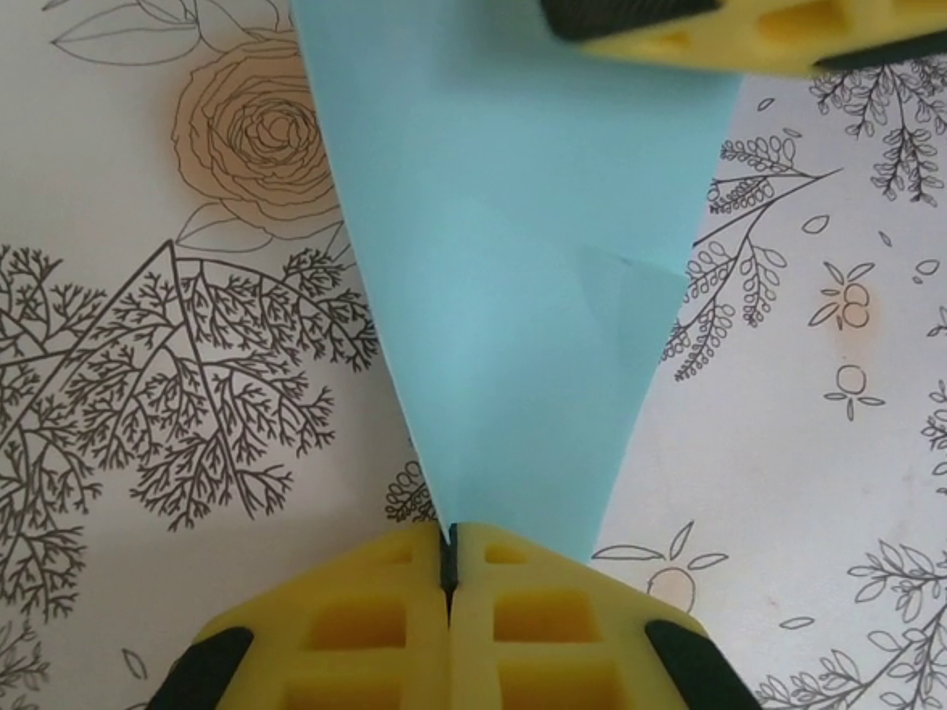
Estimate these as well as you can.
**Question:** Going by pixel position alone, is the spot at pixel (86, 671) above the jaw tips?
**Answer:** No.

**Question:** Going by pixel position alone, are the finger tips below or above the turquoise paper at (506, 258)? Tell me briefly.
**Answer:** In the 2D image, the finger tips are below the turquoise paper at (506, 258).

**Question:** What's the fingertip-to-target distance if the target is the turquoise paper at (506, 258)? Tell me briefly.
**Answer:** Straight-line range from the fingertips to the turquoise paper: 5.0cm.

